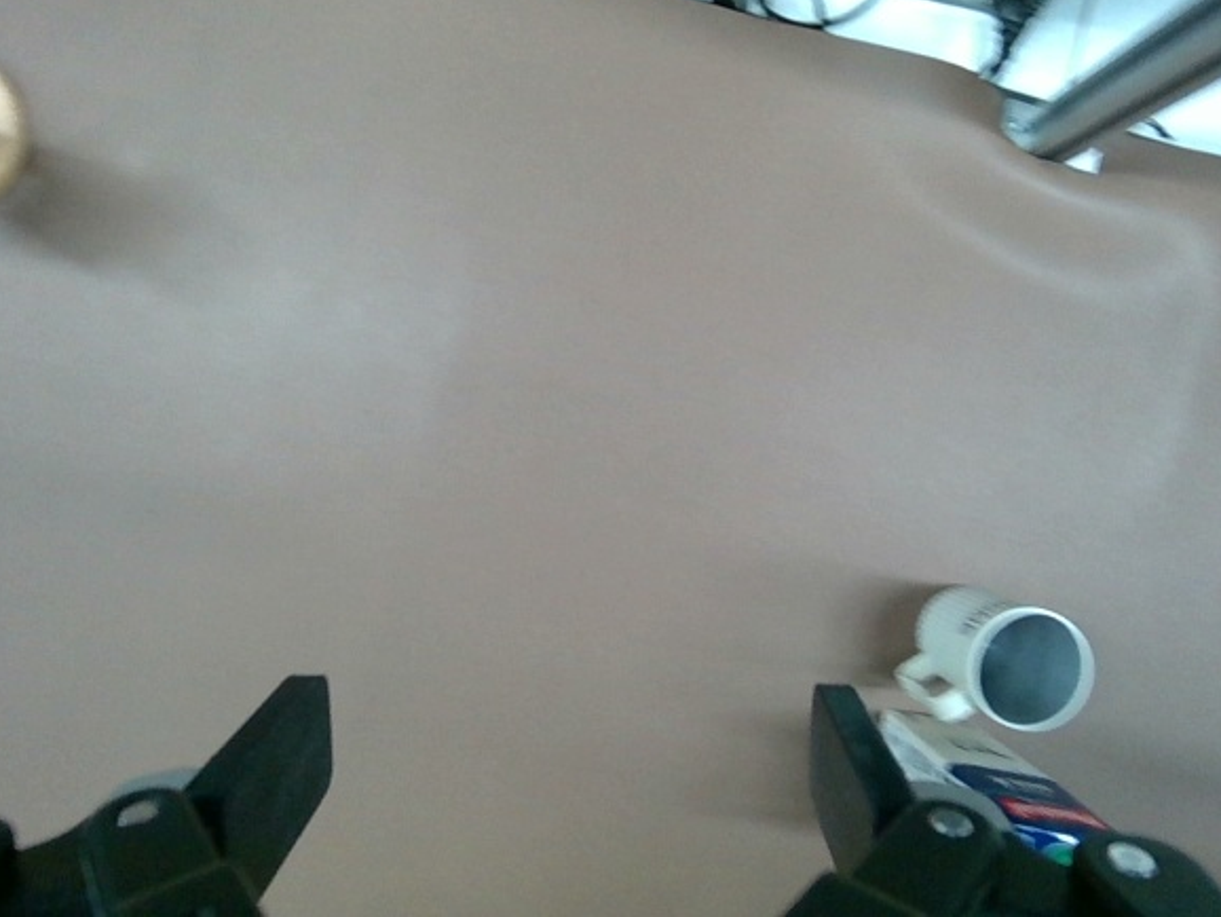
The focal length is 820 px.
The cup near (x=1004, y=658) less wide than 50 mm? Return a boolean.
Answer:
False
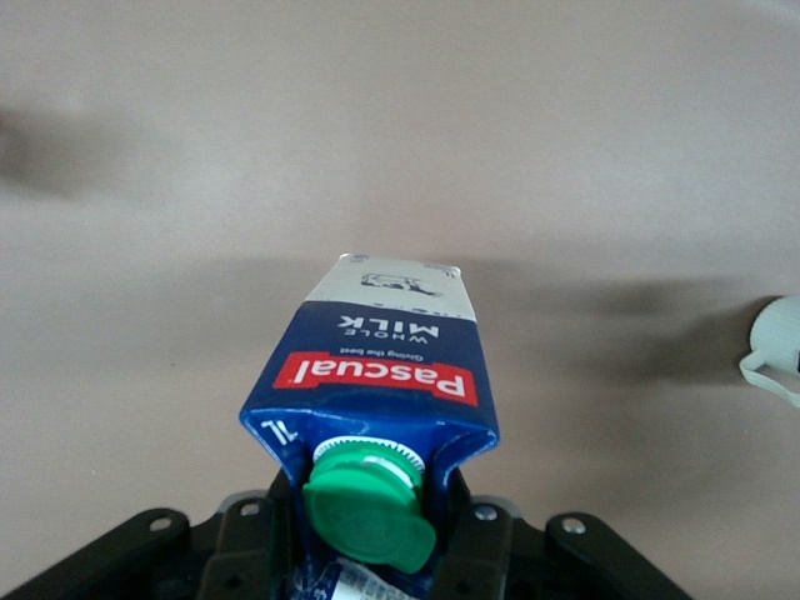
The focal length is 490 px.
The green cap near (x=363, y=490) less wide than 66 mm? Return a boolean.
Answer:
True
